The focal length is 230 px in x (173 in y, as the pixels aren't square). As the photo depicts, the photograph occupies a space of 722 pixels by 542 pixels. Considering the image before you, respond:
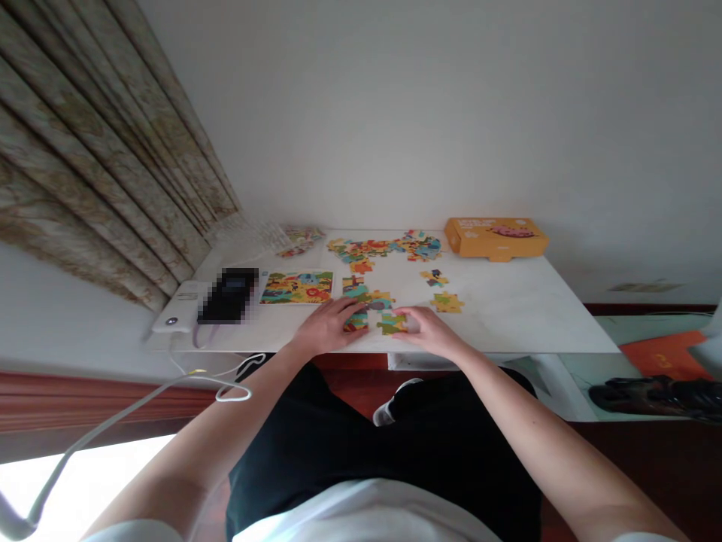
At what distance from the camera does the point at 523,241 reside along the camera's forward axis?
2.001 feet

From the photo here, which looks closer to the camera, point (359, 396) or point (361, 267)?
point (361, 267)

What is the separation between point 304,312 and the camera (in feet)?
1.631

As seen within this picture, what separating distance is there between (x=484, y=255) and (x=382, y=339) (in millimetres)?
406

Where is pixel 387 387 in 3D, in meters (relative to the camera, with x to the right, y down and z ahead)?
(0.121, 0.704, 1.062)

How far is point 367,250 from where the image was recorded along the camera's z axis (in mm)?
634

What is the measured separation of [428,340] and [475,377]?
0.094m

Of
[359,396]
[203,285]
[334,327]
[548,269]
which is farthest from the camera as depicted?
[359,396]

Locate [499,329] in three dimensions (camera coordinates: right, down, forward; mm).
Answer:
(279, 155, 471)

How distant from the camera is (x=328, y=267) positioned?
23.33 inches

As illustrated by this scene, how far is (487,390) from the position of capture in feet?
1.124

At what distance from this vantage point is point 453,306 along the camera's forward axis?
1.683ft

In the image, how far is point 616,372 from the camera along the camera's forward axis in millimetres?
656

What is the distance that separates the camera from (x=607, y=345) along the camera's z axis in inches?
17.97

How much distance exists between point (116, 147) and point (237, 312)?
40.0cm

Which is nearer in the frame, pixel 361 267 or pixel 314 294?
pixel 314 294

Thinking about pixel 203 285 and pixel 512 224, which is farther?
pixel 512 224

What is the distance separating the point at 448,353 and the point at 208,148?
2.287 ft

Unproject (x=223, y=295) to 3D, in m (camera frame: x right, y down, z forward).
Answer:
(-0.311, 0.074, 0.528)

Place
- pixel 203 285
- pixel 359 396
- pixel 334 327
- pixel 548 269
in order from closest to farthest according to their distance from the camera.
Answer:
pixel 334 327 → pixel 203 285 → pixel 548 269 → pixel 359 396

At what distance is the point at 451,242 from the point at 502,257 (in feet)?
0.454

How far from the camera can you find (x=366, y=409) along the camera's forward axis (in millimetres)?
1005

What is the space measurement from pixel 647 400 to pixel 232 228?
105.4 centimetres
